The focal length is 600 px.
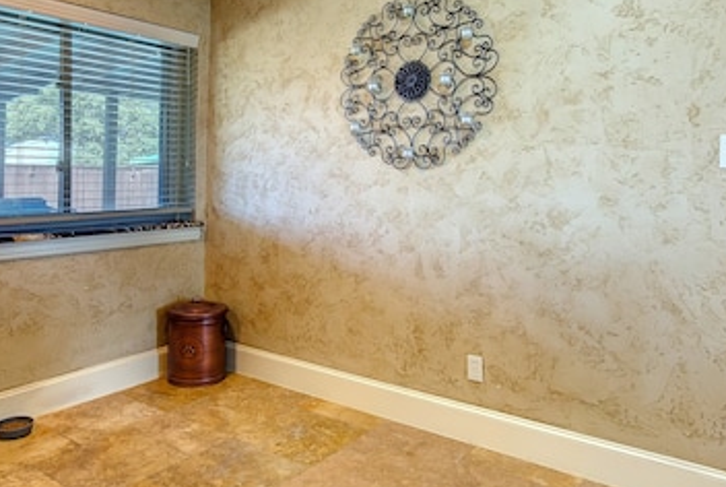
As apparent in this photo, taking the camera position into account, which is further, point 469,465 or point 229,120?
point 229,120

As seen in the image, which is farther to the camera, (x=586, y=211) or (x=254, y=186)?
(x=254, y=186)

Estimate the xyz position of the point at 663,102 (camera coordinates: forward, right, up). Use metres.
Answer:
(2.38, 1.17, 0.57)

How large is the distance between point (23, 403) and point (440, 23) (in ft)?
9.11

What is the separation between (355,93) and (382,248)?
0.83 m

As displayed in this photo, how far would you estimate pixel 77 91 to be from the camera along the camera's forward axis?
3045 millimetres

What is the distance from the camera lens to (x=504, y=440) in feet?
9.46

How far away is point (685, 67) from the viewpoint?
2319mm

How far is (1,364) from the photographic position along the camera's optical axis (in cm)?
289

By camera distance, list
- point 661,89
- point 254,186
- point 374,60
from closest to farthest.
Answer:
point 661,89 → point 374,60 → point 254,186

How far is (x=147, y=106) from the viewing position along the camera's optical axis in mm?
3441

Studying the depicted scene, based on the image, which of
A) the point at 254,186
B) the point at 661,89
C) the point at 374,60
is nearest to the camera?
the point at 661,89

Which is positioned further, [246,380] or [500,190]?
[246,380]

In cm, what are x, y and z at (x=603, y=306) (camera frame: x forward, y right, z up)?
(260, 99, -24)

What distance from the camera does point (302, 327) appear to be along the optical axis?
3504 millimetres

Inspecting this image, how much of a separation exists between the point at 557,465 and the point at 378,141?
5.52ft

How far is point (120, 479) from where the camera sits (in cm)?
251

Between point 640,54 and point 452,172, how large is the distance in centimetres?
94

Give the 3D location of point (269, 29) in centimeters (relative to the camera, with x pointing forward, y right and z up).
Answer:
(341, -56, 128)

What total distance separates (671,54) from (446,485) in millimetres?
1929

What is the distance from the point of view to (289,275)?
3520 mm

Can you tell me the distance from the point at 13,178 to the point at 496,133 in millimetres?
2367

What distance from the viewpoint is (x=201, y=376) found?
11.7ft
